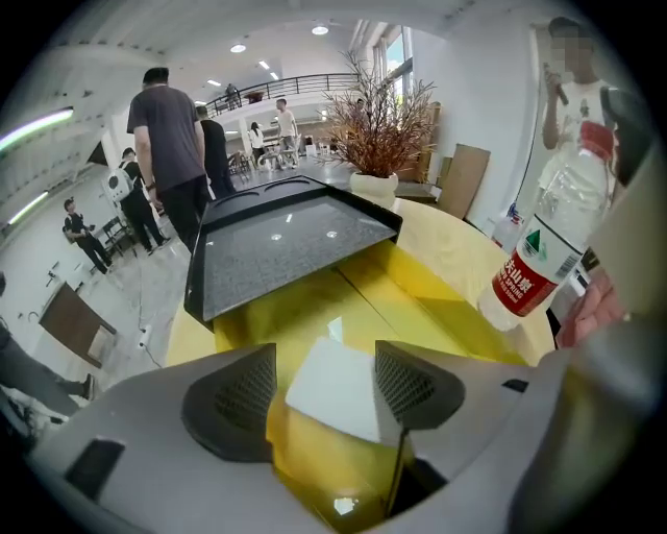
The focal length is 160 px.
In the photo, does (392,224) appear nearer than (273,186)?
Yes

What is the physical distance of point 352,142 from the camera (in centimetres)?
22.1

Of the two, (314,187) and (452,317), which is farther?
(314,187)

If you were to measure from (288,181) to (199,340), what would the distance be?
0.28 m

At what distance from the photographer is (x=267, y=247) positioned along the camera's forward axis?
14.7 cm

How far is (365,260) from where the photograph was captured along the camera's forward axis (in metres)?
0.21

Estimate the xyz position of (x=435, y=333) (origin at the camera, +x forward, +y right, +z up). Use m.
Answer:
(0.132, 0.102, -0.064)

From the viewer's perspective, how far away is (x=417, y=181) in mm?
2178

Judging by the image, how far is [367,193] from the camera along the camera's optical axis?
0.30 meters

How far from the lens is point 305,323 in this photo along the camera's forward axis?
14.4cm

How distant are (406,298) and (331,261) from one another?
97 millimetres

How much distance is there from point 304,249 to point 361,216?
87 mm

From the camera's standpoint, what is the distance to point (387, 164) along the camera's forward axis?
0.25 meters

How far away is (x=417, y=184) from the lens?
7.213 ft

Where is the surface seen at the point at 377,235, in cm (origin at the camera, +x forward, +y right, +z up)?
(15.3, 4.7, 3.3)

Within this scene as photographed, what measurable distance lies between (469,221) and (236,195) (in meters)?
2.42

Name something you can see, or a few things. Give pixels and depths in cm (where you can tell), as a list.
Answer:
- remote control (339, 397)
- water bottle (541, 249)
- container (281, 245): 14.7 cm

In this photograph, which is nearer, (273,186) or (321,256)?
(321,256)
